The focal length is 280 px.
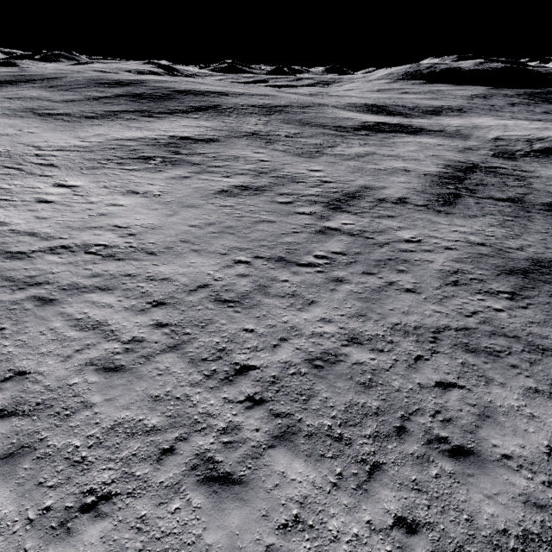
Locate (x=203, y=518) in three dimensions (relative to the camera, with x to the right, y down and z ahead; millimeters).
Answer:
(-1401, 4721, 5367)

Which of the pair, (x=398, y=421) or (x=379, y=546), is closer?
(x=379, y=546)

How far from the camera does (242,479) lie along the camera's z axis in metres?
5.98

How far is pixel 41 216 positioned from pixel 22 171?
377 inches

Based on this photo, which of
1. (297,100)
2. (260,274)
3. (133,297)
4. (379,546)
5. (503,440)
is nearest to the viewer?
(379,546)

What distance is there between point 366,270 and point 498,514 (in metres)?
9.11

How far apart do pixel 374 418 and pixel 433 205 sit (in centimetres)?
1814

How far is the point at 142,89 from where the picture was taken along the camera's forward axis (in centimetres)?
6044

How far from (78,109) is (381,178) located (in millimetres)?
49061

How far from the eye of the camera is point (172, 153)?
1106 inches

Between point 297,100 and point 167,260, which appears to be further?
point 297,100

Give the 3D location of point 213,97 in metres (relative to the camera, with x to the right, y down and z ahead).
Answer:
(-12.96, -36.92, 57.22)

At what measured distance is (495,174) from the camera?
2719cm

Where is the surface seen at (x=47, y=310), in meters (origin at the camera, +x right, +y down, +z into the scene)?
(-7.55, 1.13, 9.13)

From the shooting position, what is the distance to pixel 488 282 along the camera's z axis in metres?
13.1

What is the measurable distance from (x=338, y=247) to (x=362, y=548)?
39.0 ft

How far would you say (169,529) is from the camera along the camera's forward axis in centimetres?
518

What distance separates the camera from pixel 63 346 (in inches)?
317

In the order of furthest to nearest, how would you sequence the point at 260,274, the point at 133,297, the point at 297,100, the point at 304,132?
the point at 297,100
the point at 304,132
the point at 260,274
the point at 133,297

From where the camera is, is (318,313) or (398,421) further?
(318,313)

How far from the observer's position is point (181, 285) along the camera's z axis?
11102mm

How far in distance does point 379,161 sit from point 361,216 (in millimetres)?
14095

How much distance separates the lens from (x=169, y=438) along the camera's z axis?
644 centimetres
